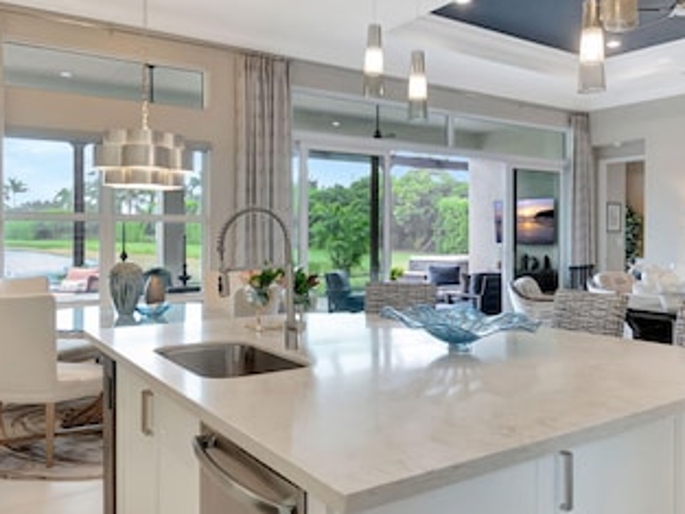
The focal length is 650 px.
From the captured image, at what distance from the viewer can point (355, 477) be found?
106 centimetres

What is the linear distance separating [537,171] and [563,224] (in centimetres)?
82

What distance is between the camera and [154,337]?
2580 mm

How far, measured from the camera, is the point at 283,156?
629cm

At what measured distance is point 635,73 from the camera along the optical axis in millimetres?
7113

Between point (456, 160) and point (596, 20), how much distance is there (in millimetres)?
5552

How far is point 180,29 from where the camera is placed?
5.80m

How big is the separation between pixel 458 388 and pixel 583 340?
0.96 m

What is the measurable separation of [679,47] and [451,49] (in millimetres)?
2407

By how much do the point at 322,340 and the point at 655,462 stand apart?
1.29 metres

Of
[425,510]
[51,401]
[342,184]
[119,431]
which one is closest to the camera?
[425,510]

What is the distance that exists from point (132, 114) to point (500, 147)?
460 cm

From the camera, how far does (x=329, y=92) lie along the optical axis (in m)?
6.75

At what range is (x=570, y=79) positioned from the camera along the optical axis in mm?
7290

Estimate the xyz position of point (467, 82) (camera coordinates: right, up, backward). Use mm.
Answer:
(1484, 2040, -7448)

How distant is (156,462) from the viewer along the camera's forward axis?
2.05 m

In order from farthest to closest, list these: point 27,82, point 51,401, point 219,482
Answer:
point 27,82 > point 51,401 > point 219,482

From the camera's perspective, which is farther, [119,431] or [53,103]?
[53,103]

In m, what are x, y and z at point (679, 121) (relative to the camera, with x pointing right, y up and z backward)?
(4.25, 1.71, -7.67)

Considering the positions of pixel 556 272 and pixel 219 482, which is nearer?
pixel 219 482

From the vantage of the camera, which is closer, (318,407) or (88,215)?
(318,407)

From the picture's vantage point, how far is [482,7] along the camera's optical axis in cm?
554

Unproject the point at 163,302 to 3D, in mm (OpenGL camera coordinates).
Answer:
(-1144, -305, -4451)
